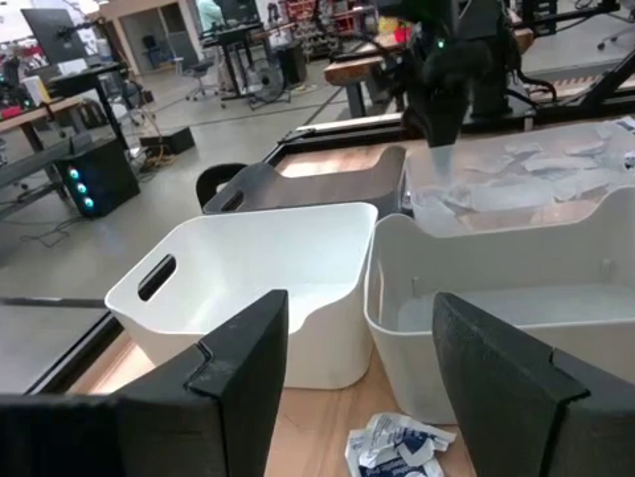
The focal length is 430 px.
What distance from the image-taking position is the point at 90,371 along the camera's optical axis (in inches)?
15.34

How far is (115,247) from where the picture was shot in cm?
291.7

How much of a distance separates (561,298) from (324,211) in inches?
8.18

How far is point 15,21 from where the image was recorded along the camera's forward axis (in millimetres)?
3009

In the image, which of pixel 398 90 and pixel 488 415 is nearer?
pixel 488 415

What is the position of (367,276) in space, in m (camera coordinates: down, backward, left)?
(0.024, -0.270, -0.032)

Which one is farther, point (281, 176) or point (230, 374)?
point (281, 176)

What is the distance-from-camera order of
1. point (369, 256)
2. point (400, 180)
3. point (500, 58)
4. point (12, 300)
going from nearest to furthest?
point (369, 256)
point (400, 180)
point (500, 58)
point (12, 300)

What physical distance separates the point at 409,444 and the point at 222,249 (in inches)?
10.30

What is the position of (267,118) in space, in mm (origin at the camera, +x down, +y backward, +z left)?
(-1276, -4596, 524)

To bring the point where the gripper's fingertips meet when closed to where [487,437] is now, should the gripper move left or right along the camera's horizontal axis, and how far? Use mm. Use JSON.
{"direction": "right", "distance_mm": 18}

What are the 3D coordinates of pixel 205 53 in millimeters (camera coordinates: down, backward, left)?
(-2022, -4731, 1221)

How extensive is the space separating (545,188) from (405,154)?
167 mm

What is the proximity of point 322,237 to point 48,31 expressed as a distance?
352.3 cm

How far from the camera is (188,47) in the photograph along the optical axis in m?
4.688

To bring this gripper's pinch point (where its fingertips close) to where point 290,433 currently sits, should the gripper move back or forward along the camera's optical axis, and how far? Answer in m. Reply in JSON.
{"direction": "forward", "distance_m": 0.181}

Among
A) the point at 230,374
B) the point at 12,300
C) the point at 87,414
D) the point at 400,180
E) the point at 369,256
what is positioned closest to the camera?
the point at 87,414

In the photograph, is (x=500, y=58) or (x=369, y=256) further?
(x=500, y=58)

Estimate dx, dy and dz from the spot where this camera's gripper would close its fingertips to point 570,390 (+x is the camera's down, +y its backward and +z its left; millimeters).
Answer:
(1, 49, -23)

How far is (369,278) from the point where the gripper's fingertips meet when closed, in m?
0.166

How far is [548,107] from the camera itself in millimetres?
676

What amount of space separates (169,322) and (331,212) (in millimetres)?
173

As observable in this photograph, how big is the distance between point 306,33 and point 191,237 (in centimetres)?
462.1

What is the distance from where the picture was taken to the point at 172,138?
4.095 m

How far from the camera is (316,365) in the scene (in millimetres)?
300

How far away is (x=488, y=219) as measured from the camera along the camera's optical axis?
0.457 meters

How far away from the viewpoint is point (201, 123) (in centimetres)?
511.4
